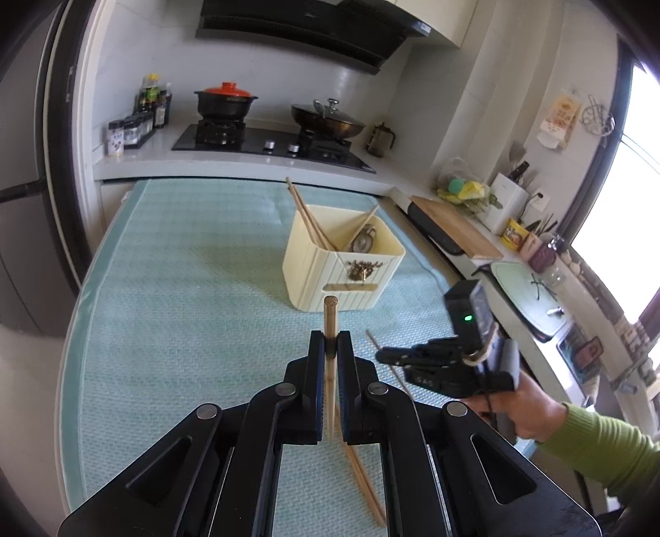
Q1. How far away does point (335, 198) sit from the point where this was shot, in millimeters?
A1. 754

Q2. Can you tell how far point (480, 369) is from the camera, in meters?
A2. 0.196

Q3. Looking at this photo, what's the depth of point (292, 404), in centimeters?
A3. 7.2

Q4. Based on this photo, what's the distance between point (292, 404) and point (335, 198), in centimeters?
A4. 73.4

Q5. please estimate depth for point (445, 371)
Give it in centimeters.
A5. 23.4

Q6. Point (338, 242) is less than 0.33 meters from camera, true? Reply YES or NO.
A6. NO.

